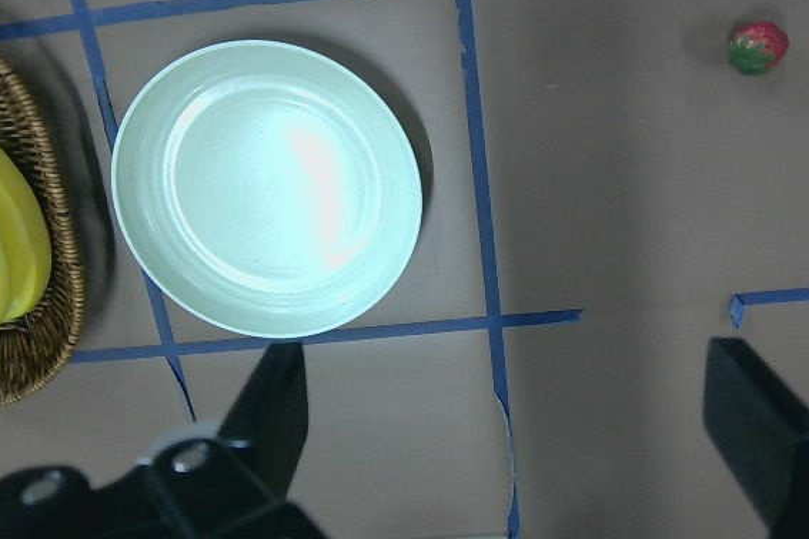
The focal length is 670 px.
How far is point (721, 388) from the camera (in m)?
0.137
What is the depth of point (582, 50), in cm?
41.8
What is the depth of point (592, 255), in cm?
46.0
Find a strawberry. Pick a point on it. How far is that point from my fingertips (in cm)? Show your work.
Where the fingertips would meet: pixel (504, 356), depth ~ 15.9 cm
Strawberry: pixel (756, 47), depth ~ 38.8 cm
Forward = object depth - fingertip depth = 38.8 - 15.9 = 22.9 cm
Right of the fingertips ~ 16.4 cm
Down from the fingertips ~ -12.4 cm
Straight-line distance = sqrt(forward**2 + right**2 + down**2) = sqrt(22.9**2 + 16.4**2 + (-12.4)**2) = 30.8 cm
